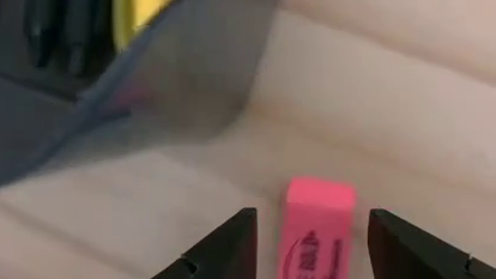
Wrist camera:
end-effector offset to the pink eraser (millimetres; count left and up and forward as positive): (+1, -6, -3)
